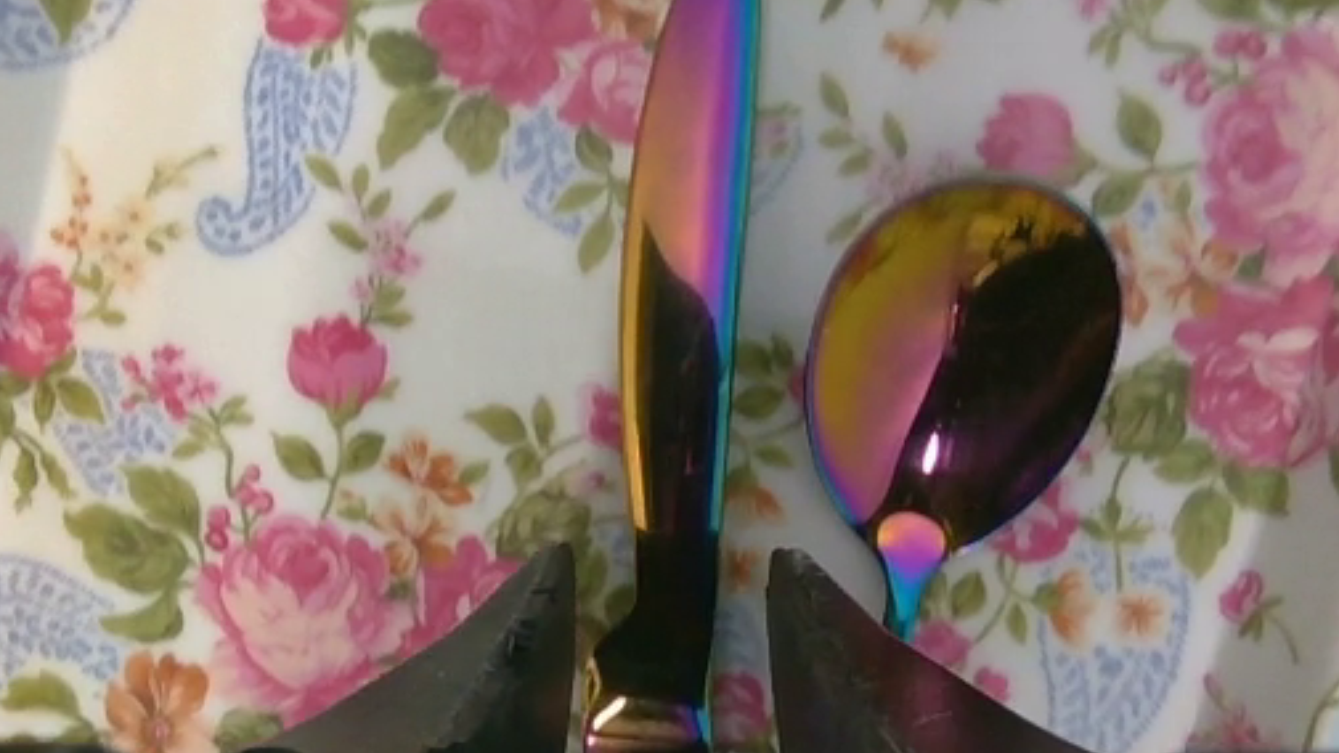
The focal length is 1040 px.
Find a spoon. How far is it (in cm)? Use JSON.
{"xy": [963, 346], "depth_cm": 12.5}
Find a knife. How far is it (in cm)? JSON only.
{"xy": [645, 722], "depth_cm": 14.5}
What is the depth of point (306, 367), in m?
0.159
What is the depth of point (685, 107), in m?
0.140
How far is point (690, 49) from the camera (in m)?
0.141
